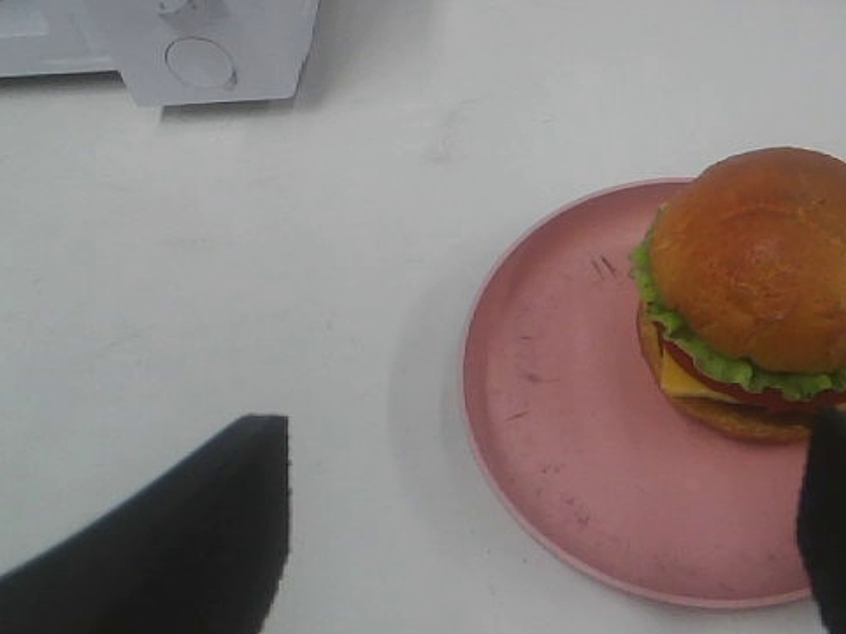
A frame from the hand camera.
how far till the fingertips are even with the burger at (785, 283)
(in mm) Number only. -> 190
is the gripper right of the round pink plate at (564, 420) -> No
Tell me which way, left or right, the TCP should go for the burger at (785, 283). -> right
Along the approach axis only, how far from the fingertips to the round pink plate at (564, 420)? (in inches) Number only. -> 9.0
